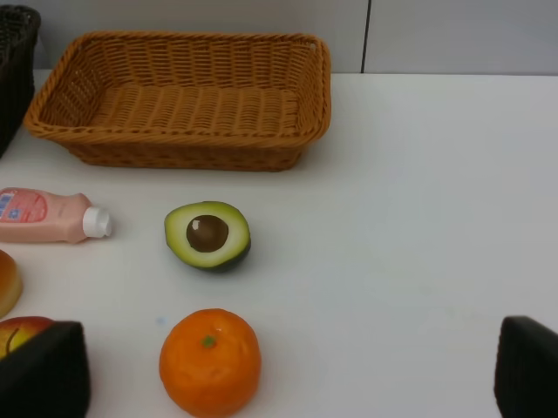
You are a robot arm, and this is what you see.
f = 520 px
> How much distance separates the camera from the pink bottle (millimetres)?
475 mm
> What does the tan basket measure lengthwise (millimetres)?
294 mm
